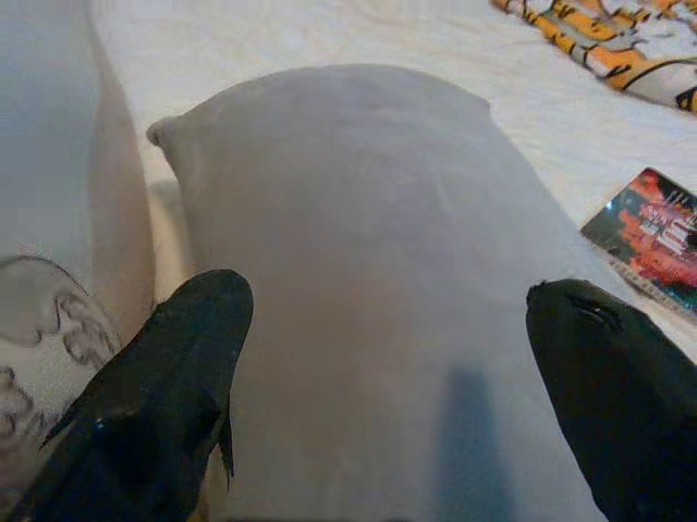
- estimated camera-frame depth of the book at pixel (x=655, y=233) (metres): 0.42
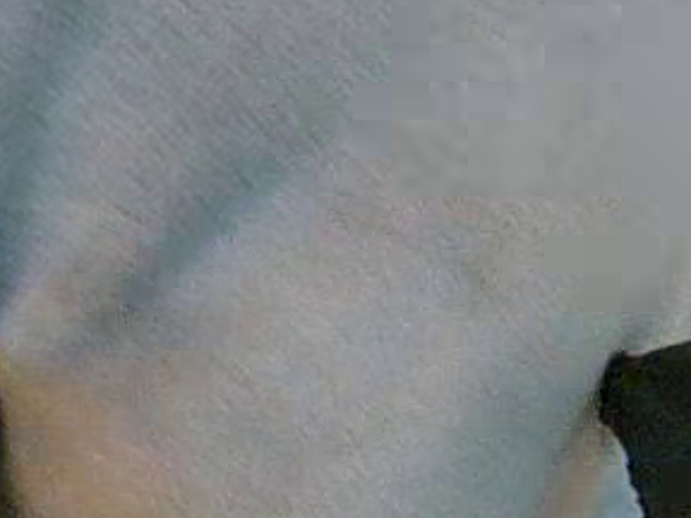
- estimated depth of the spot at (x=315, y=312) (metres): 0.09
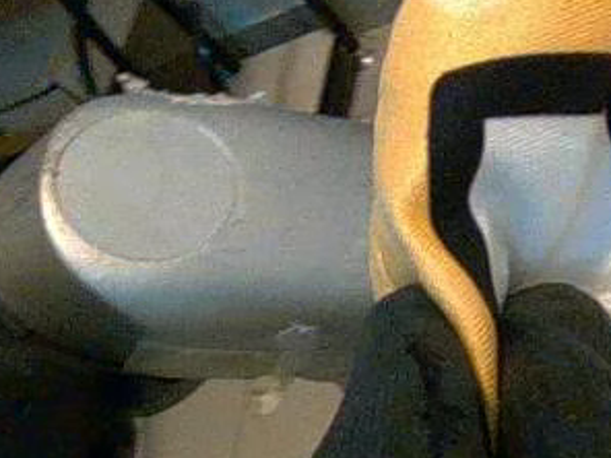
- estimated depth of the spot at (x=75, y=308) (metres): 0.22
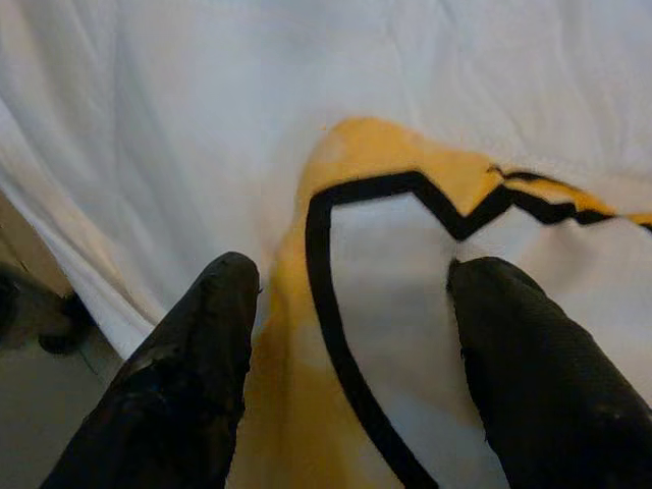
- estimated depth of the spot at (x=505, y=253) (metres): 0.11
